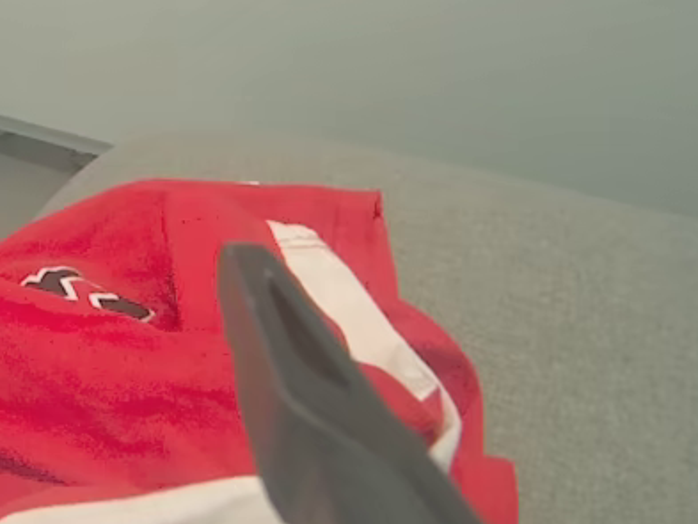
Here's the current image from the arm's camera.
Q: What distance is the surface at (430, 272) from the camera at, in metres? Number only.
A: 0.409
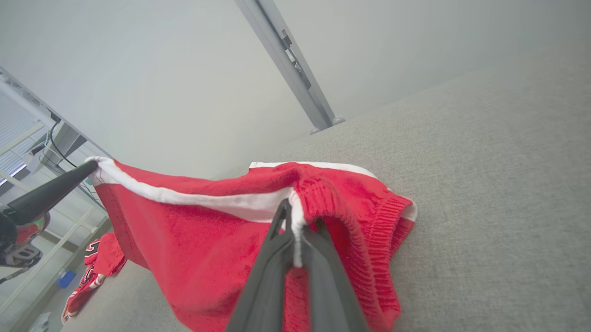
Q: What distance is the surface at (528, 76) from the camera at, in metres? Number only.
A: 0.217
